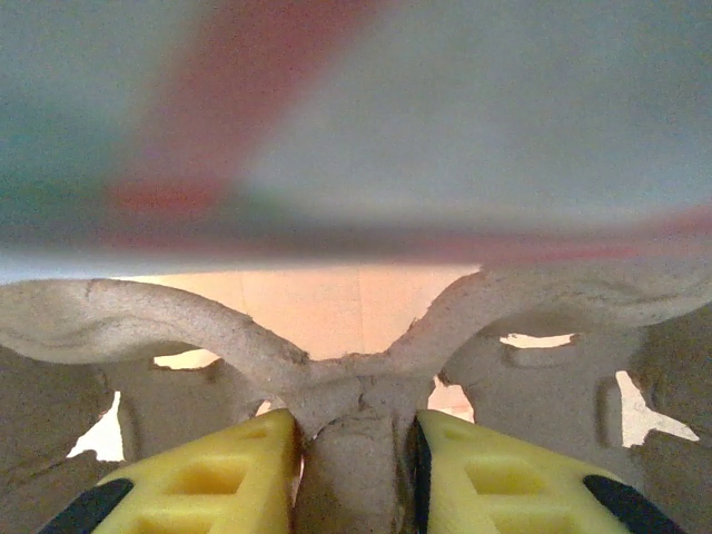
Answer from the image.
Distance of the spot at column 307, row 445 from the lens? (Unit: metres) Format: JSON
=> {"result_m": 0.074}
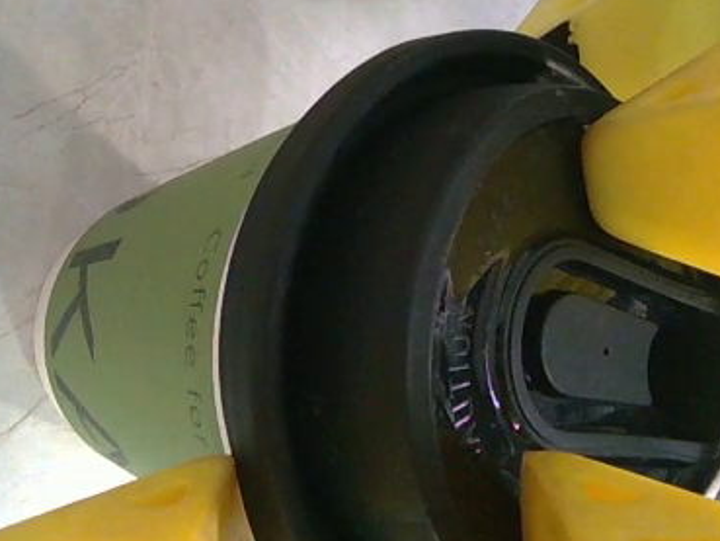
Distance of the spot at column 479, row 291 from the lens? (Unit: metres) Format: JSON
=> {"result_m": 0.092}
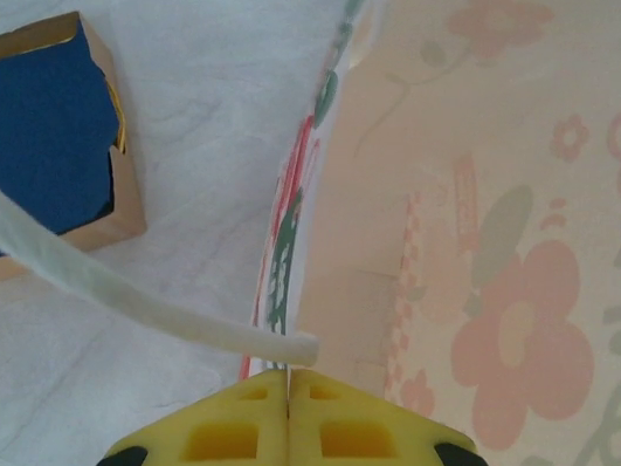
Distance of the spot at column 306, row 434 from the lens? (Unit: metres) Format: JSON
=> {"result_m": 0.067}
